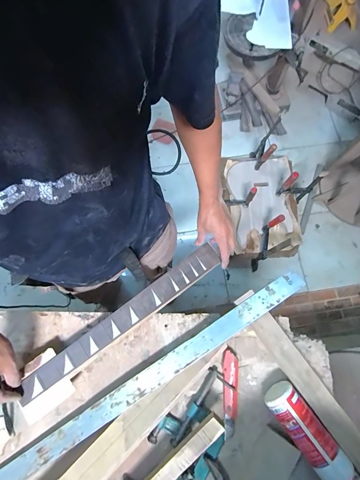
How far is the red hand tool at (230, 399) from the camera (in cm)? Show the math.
Edge pixels: (229, 347), (229, 438)
Real size across the line of sight ≈ 19.7 cm
Apparent size = 438 − 347 = 91 px
Focal length ≈ 260 px
Depth = focal length × real size / apparent size = 260 × 19.7 / 91 = 56.3 cm
